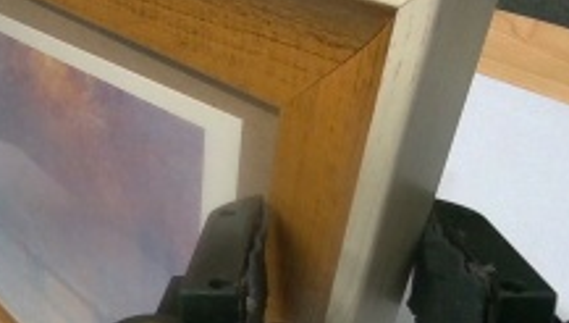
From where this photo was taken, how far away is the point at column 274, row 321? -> Estimated at 0.099 metres.
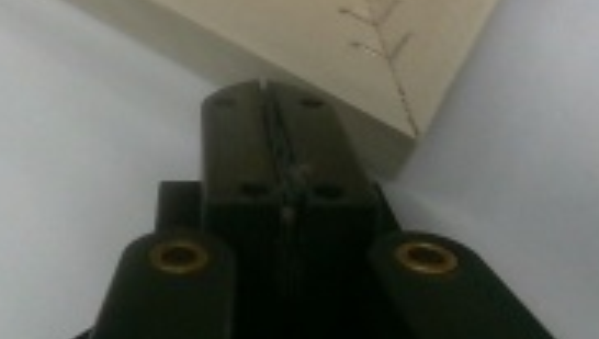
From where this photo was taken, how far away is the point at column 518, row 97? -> Estimated at 0.131 metres.
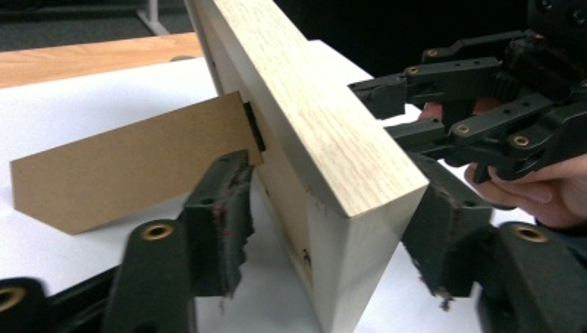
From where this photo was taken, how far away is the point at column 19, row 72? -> Estimated at 0.352 metres.
